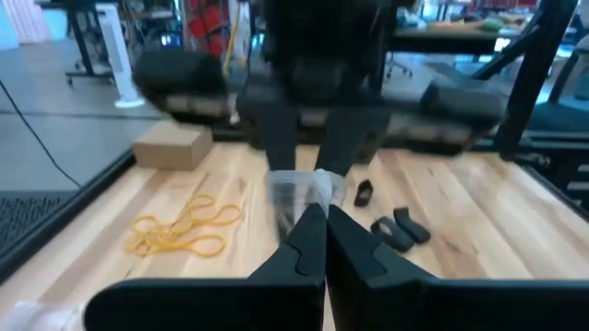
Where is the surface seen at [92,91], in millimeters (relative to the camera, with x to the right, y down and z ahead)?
(-2502, -941, 3610)

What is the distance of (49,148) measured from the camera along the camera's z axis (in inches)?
89.45

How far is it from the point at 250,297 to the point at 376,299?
29 mm

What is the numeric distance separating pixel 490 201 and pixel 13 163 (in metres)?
2.79

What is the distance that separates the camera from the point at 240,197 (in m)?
0.46

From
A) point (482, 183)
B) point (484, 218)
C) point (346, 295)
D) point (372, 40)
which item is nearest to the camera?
point (346, 295)

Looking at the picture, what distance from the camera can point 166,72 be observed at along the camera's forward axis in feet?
0.49

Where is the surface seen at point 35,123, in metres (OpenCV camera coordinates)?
(-2.411, -0.412, 2.717)

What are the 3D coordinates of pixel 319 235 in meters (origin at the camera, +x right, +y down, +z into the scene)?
(0.006, 0.018, 0.078)

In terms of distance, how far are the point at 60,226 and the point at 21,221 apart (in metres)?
0.36

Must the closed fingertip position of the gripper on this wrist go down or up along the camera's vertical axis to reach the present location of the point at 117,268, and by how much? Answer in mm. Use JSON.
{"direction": "down", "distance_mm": 94}

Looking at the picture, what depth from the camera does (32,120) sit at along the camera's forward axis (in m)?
2.76

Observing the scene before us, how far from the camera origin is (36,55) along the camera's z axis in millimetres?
4460

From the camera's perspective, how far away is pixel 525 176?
0.54 m

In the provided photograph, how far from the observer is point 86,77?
410.2 cm

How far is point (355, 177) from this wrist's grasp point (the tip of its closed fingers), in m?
0.42

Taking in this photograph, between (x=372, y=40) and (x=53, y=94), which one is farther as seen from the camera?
(x=53, y=94)

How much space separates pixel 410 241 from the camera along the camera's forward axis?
1.213 ft

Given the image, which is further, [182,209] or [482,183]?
[482,183]

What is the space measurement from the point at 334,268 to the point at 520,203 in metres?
0.51

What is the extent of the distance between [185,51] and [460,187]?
1.609 feet

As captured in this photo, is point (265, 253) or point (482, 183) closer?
point (265, 253)

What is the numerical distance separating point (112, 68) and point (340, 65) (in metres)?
3.62

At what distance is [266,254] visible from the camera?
0.36m

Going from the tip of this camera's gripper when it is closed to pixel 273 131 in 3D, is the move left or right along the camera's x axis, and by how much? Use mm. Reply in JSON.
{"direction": "left", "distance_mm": 21}

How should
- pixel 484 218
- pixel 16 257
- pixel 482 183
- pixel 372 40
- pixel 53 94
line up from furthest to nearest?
pixel 53 94 → pixel 482 183 → pixel 484 218 → pixel 16 257 → pixel 372 40

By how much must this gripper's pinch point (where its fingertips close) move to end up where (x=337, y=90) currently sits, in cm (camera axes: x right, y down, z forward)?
(1.1, -5.9, 4.3)
